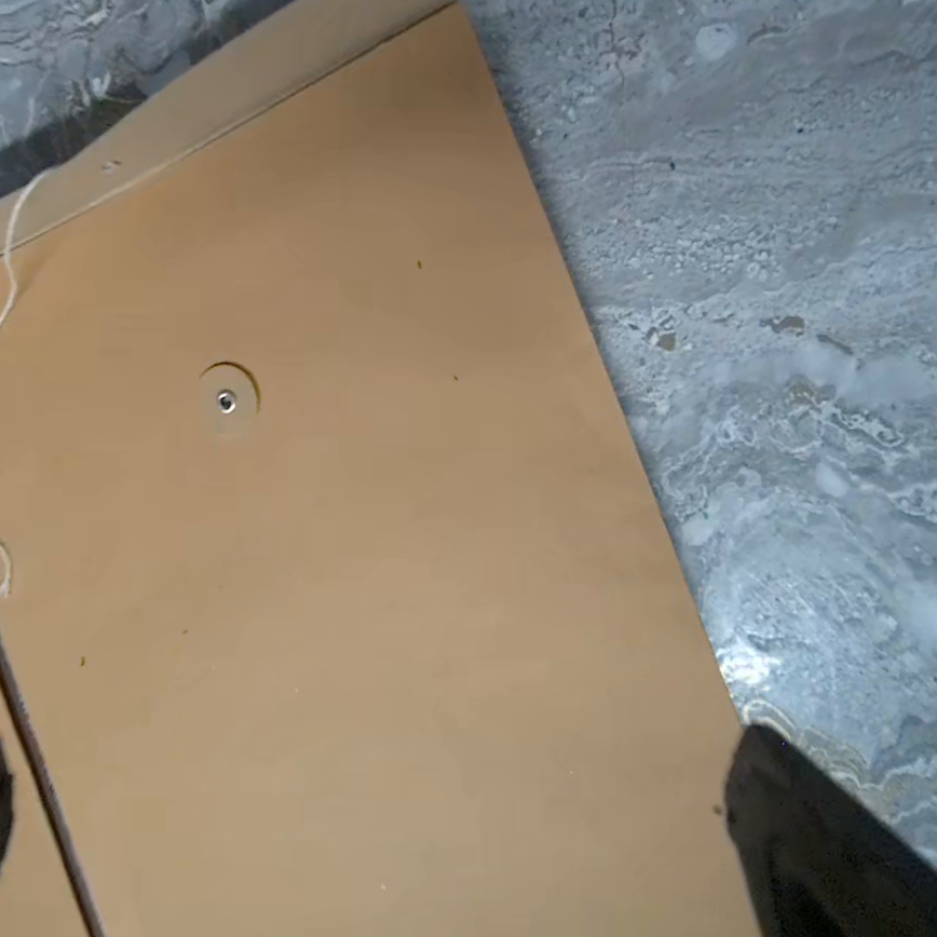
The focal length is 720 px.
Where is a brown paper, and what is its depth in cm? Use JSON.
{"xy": [382, 709], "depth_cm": 24.7}
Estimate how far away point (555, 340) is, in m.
0.229
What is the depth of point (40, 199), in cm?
25.5
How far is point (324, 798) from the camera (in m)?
0.253
